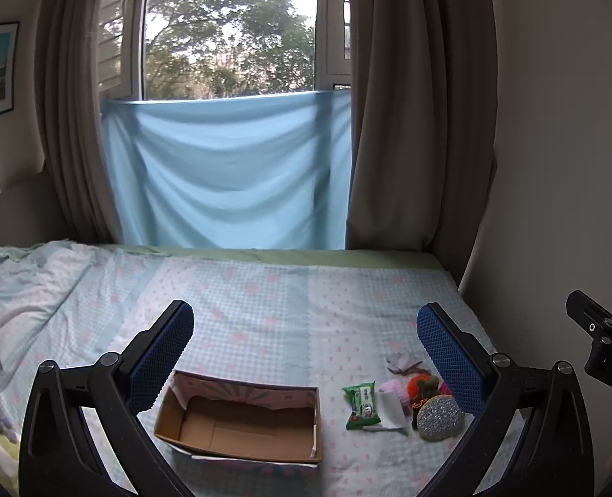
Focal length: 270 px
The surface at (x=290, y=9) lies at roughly 78.9 cm from the camera.
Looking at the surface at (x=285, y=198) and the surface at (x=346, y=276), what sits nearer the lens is the surface at (x=346, y=276).
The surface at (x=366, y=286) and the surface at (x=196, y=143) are 94.4 cm apart.
